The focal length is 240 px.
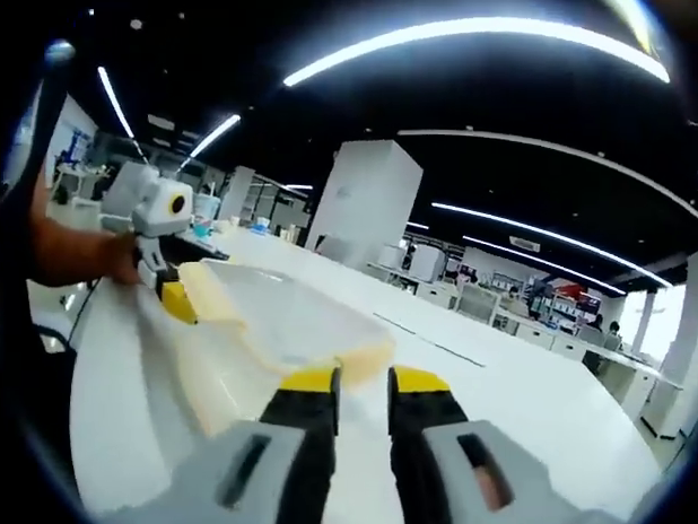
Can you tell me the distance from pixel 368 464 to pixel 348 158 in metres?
3.40

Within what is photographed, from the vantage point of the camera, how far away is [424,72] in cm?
168.2

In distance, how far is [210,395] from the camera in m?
0.16

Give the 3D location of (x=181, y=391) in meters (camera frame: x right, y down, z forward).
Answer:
(-0.150, 0.113, 0.148)

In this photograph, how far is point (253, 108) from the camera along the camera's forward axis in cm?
277.8

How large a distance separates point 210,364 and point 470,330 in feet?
2.15

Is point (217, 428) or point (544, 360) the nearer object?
point (217, 428)

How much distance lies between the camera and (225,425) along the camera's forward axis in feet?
0.43

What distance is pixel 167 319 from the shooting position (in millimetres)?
271

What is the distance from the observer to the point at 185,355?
207mm

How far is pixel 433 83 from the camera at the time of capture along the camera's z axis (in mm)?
1787

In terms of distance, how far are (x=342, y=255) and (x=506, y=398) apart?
2.67 meters

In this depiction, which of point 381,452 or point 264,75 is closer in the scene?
point 381,452

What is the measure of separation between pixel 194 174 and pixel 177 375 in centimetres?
627.5

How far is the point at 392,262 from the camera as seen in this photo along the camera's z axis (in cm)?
270.0

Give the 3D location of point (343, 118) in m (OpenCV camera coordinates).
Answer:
(-0.087, -1.949, 2.799)

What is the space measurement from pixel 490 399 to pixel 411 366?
13.0 cm

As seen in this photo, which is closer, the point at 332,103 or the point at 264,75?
the point at 264,75

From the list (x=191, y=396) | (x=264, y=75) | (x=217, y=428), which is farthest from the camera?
(x=264, y=75)

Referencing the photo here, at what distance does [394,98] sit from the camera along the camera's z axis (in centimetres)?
221.7

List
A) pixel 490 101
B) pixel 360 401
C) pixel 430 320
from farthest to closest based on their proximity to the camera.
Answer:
pixel 490 101, pixel 430 320, pixel 360 401

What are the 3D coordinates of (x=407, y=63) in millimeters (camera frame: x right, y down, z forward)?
(524, -1890, 1623)

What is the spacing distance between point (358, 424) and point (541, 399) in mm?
271
